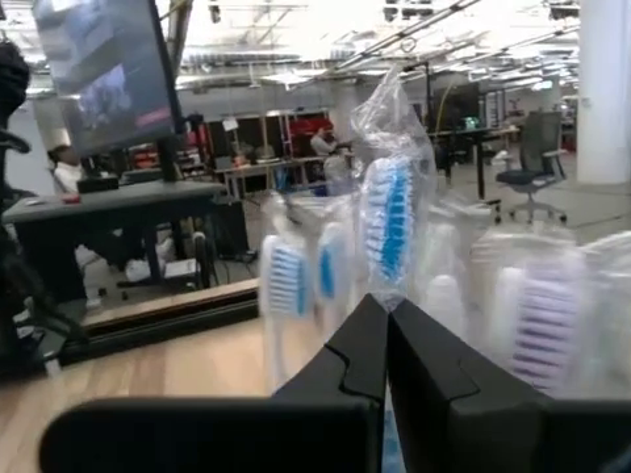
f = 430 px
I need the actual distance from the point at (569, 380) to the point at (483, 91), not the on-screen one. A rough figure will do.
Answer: About 5128 mm.
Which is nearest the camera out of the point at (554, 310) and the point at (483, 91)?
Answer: The point at (554, 310).
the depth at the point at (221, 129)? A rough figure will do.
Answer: About 5428 mm.
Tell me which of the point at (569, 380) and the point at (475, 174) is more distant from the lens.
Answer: The point at (475, 174).
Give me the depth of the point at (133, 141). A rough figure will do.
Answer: About 977 mm.
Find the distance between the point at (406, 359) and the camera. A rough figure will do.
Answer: About 79 mm.
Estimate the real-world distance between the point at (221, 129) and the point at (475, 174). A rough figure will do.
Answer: About 3235 mm.
